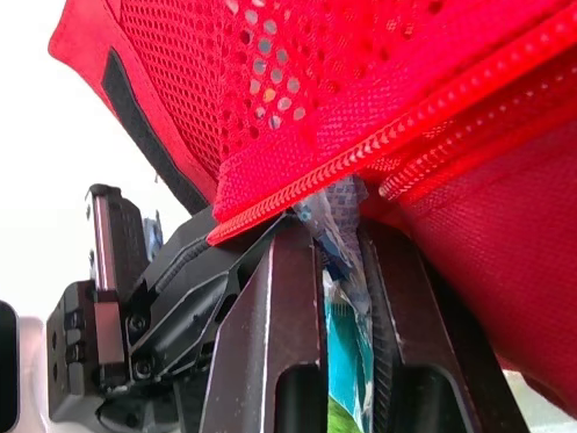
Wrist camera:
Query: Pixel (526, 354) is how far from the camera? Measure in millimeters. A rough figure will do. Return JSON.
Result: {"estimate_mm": 67}
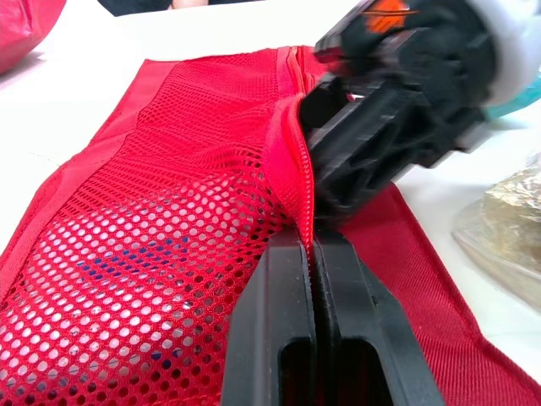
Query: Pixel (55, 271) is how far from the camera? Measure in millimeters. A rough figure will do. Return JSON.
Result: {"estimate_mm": 109}
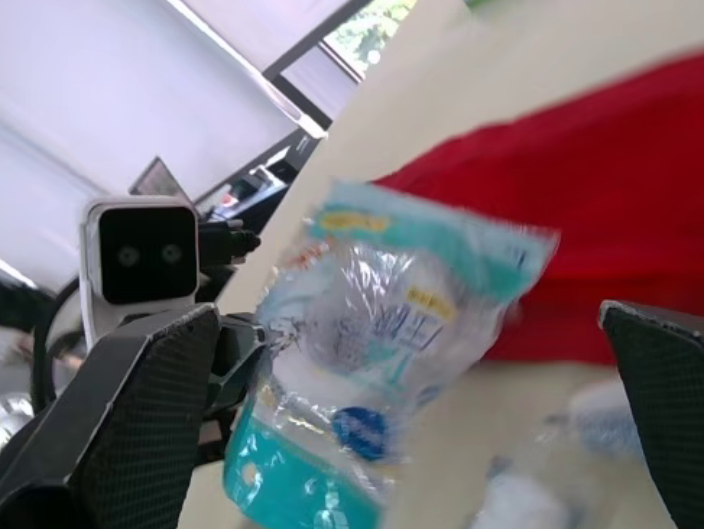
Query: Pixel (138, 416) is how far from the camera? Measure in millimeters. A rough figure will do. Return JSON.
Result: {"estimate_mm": 67}
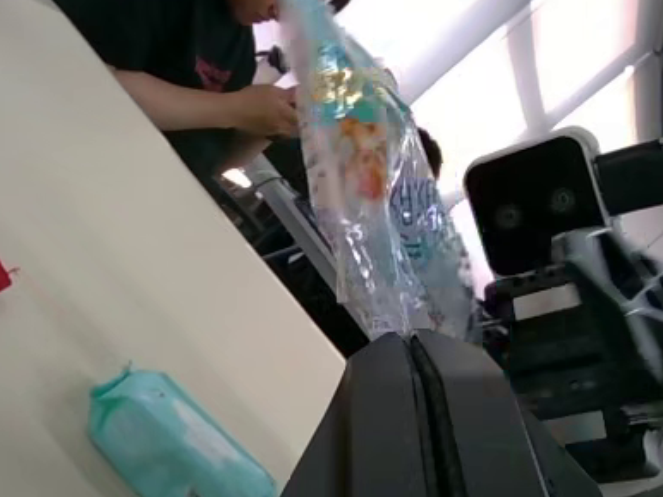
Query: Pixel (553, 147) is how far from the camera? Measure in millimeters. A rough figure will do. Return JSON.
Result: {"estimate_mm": 212}
